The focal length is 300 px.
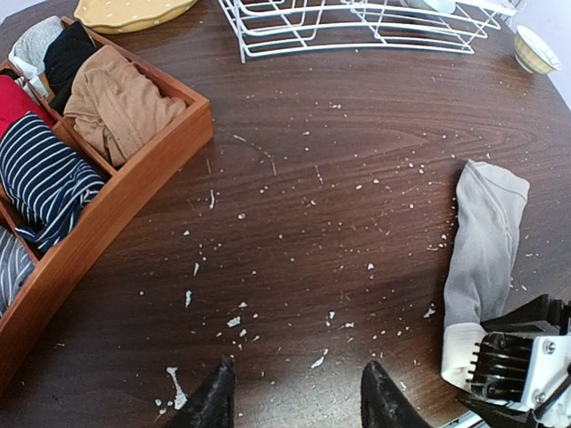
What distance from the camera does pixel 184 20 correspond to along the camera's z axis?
30.9 centimetres

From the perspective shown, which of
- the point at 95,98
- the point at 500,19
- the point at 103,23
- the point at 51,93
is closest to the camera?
the point at 95,98

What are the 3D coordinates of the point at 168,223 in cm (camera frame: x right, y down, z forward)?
(-9.8, 0.1, 22.0)

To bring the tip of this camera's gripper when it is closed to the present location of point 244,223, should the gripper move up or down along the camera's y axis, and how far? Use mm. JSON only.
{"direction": "up", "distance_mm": 52}

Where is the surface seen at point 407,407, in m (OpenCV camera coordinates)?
(0.029, 0.048, 0.063)

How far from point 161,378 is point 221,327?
60mm

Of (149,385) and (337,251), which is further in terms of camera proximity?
(337,251)

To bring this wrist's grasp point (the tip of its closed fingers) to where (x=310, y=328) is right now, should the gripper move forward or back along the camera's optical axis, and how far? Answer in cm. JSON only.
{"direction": "forward", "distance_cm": 11.7}

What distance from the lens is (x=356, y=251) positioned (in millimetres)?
237

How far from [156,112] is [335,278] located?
7.24 inches

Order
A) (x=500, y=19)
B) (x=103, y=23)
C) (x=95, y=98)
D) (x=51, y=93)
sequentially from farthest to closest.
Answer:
(x=500, y=19)
(x=103, y=23)
(x=51, y=93)
(x=95, y=98)

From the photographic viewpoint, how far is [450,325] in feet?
0.673

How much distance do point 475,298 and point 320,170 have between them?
0.174m

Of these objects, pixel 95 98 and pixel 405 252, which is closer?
pixel 95 98

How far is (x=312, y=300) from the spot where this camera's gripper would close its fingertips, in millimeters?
125

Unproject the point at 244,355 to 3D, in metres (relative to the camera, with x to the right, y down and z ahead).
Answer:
(-0.035, 0.094, 0.197)

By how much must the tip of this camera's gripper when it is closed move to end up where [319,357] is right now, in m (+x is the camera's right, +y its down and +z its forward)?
(0.018, 0.046, 0.110)

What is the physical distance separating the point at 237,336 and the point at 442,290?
17.5cm

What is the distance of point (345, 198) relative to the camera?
25.2 centimetres

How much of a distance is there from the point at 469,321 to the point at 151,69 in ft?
1.086

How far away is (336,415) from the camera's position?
190mm

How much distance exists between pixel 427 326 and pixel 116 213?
0.854 feet

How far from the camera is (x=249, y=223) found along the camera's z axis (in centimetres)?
23.1

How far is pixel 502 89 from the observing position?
36.9 cm

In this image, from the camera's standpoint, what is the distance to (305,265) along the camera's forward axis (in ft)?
0.743

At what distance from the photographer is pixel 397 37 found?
0.355 m
